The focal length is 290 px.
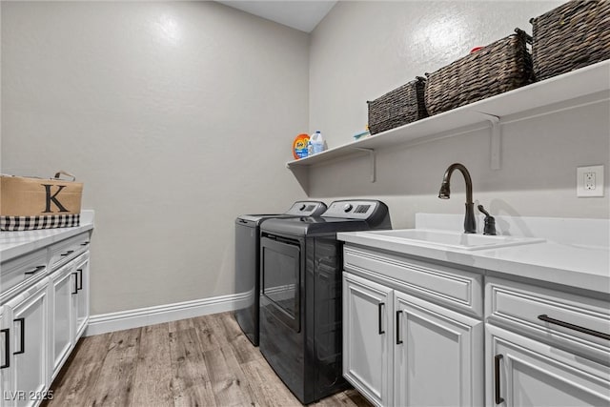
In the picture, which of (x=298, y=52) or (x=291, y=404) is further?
(x=298, y=52)

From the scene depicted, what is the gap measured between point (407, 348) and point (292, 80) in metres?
2.66

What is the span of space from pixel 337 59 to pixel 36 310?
263 cm

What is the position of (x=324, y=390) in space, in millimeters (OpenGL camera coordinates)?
(99, -945, -1474)

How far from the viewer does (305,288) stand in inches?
56.8

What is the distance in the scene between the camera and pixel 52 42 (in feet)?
6.86

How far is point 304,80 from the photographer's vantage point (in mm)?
3055

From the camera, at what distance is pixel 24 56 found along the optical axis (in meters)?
2.02

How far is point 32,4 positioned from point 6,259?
2.15m

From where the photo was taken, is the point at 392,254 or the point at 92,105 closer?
the point at 392,254

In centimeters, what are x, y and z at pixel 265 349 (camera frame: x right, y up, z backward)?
(-25, -92, -183)

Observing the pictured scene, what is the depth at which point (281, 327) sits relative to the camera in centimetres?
163

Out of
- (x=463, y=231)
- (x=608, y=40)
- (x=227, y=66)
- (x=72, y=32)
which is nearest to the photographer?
(x=608, y=40)

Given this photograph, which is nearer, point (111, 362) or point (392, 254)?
point (392, 254)

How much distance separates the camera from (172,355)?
1896mm

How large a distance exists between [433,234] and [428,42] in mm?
1151

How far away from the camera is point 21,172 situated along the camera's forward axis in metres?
2.00

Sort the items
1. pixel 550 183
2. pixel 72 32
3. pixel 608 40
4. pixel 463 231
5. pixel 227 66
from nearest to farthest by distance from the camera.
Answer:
pixel 608 40 < pixel 550 183 < pixel 463 231 < pixel 72 32 < pixel 227 66

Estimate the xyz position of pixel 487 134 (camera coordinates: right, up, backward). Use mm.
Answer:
(915, 344, -1459)

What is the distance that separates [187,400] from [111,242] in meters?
1.37

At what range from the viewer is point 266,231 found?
1856 millimetres

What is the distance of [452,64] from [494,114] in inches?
11.9

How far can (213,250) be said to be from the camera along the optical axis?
2.60 m
